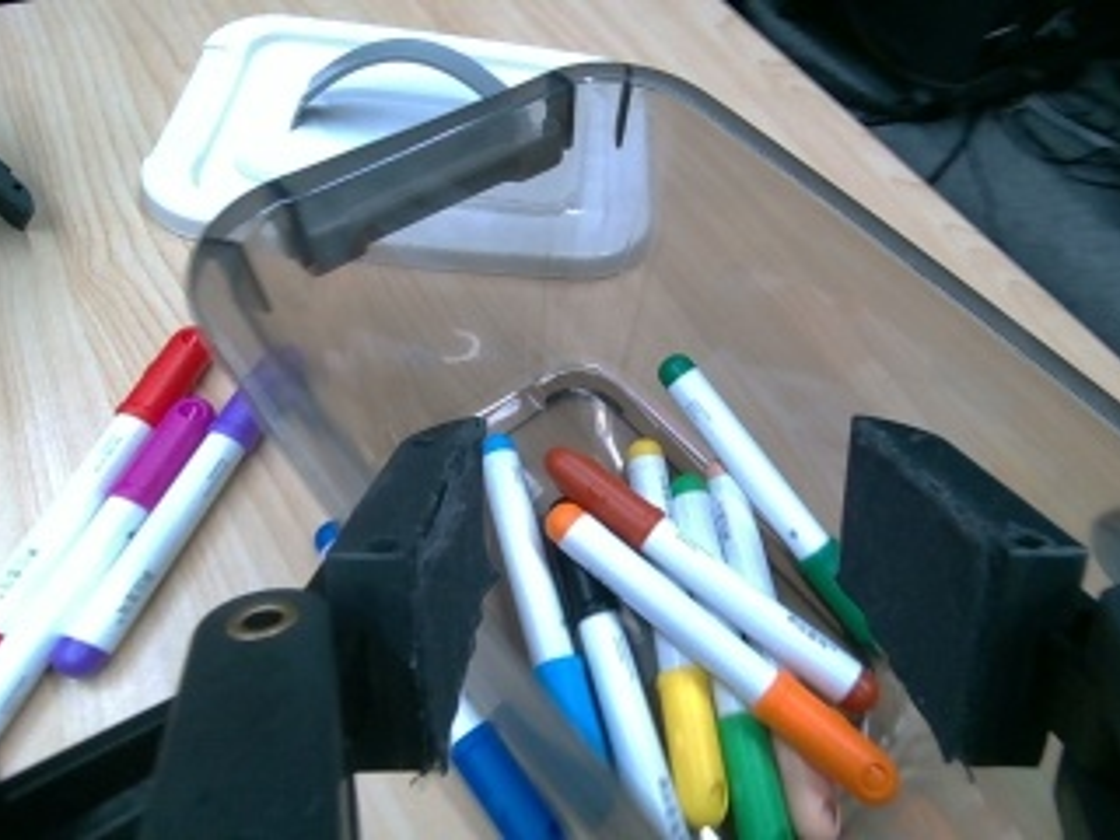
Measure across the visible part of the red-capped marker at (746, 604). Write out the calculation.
Actual size: about 13.4 cm
Opposite edges: (548, 451), (872, 702)
Size in the image = sqrt((872 - 548)^2 + (702 - 451)^2) = 410 px
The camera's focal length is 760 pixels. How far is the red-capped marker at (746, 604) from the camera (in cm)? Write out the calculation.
Depth = focal length * actual size / size in the image = 760 * 13.4 / 410 = 24.8 cm
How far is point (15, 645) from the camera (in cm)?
23.2
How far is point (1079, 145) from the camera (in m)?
1.699
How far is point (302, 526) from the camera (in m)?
0.278
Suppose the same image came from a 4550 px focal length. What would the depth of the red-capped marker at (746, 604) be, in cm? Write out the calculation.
Depth = focal length * actual size / size in the image = 4550 * 13.4 / 410 = 148.7 cm
